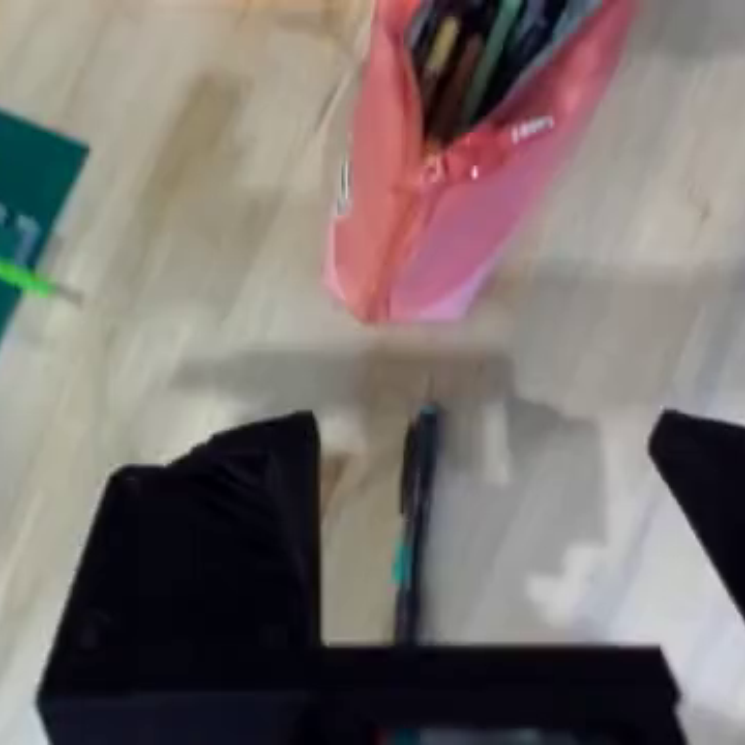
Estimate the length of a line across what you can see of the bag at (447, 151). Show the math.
True size ≈ 9.4 cm
Endpoints: (351, 133), (555, 172)
Apparent size = sqrt((555 - 351)^2 + (172 - 133)^2) = 208 px
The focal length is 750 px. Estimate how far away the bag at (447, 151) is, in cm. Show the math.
Depth = focal length * true size / apparent size = 750 * 9.4 / 208 = 33.9 cm
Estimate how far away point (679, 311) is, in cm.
39.8
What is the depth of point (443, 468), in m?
0.398
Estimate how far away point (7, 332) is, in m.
0.415
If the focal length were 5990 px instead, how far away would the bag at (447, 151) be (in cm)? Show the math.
Depth = focal length * true size / apparent size = 5990 * 9.4 / 208 = 270.7 cm
